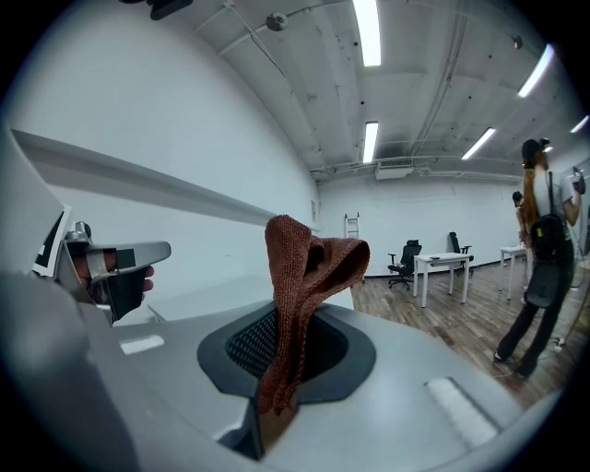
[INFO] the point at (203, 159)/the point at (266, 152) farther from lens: The point at (266, 152)
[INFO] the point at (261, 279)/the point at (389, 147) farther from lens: The point at (389, 147)
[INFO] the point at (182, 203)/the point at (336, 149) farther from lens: The point at (336, 149)
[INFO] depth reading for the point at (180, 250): 0.76m
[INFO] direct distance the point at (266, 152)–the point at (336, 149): 2.02m
